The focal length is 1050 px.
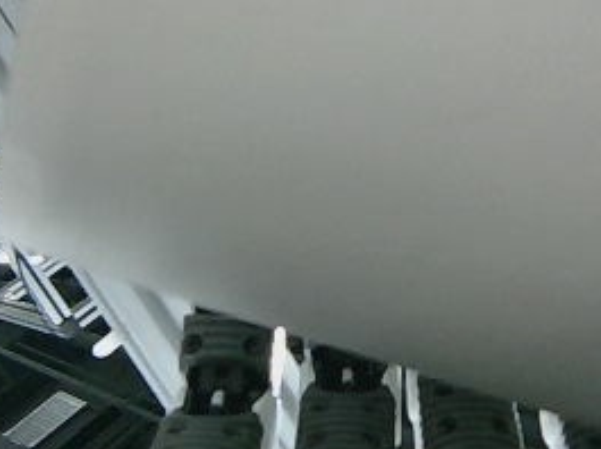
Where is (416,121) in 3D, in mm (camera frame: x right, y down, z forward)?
(12, -11, 107)

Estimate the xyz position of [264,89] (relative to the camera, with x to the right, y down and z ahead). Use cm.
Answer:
(-0.4, -1.4, 11.1)

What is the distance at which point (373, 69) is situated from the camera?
0.353 ft

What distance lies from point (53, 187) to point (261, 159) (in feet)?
0.096

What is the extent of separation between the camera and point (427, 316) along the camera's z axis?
11.8 centimetres

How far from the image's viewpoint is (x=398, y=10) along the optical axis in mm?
107

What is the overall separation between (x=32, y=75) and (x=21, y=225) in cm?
2.3

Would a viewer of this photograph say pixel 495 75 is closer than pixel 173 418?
Yes

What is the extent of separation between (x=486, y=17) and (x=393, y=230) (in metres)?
0.025

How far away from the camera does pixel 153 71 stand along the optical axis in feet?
0.377

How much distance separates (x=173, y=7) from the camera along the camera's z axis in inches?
4.47

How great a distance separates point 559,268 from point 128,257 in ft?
0.183

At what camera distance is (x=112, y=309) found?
1.662 feet

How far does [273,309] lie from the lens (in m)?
0.131

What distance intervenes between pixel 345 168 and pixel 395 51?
1.4cm

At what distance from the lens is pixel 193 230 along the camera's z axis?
0.407 ft

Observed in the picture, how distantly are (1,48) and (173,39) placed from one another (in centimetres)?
37.7

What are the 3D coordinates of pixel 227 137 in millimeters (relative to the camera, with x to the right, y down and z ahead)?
(-8, -9, 114)

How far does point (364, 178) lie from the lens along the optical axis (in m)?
0.111

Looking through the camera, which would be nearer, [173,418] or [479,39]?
[479,39]
